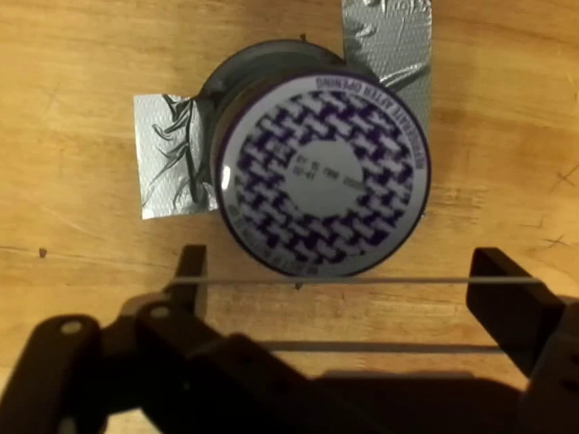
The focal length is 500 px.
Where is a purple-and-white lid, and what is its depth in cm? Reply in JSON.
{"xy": [323, 174], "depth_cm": 14.5}
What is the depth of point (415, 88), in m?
0.274
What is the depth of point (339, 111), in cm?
14.1
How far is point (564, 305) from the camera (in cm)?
12.4
